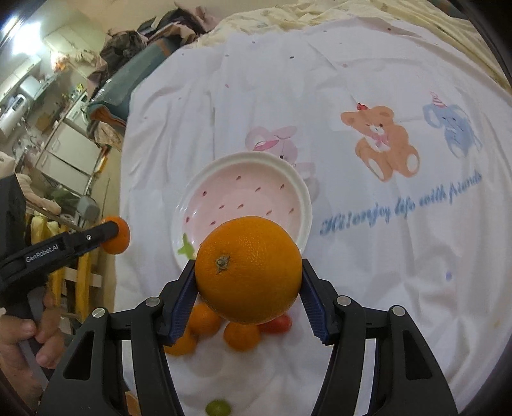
Of the pink plate and the red tomato at x=280, y=325, which has the smaller depth? Reply in plain English. Going with the red tomato.
What's the distance to the large orange at x=249, y=262 from the camera position? Reply in plain English. About 3.5 in from the camera.
Give the depth of the white printed cloth relative to the camera. Reply in plain English. That's 8.0 in.
How wide does the hand have to open to take the large orange at x=249, y=262? Reply in plain English. It's about 2.1 in across.
